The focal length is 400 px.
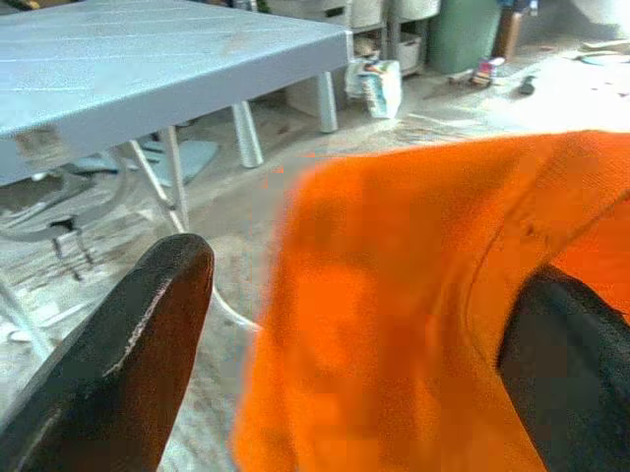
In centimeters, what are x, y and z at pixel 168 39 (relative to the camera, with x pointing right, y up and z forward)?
(-20.3, 25.9, 53.7)

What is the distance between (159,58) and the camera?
0.464 meters

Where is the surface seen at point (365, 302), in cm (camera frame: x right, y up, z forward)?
(1.2, -1.9, 10.7)

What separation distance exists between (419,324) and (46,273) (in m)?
1.435

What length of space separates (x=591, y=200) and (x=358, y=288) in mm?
56

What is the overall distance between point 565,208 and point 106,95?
407 millimetres

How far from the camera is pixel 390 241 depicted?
0.105 meters

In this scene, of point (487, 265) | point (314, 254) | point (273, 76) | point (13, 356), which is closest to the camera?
point (487, 265)

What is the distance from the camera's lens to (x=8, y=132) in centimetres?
32.2

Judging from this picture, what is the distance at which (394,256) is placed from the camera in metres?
0.104

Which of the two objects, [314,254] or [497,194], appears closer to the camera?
[497,194]

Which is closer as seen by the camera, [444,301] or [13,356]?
[444,301]

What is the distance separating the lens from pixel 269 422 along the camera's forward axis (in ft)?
0.390

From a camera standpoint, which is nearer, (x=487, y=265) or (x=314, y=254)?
(x=487, y=265)

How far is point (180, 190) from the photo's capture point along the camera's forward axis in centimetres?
82.5

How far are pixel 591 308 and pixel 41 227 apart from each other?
2.987 ft

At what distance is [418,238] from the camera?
0.101m

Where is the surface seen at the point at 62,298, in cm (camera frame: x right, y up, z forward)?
(-74.0, -19.1, 114.5)

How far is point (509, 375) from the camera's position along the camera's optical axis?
0.082 m

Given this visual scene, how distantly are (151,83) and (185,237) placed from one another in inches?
14.24

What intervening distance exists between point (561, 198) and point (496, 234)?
0.55 inches

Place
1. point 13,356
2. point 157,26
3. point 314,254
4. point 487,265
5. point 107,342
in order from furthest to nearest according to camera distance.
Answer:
point 13,356 > point 157,26 > point 314,254 > point 487,265 > point 107,342

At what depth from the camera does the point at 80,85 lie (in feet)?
1.339
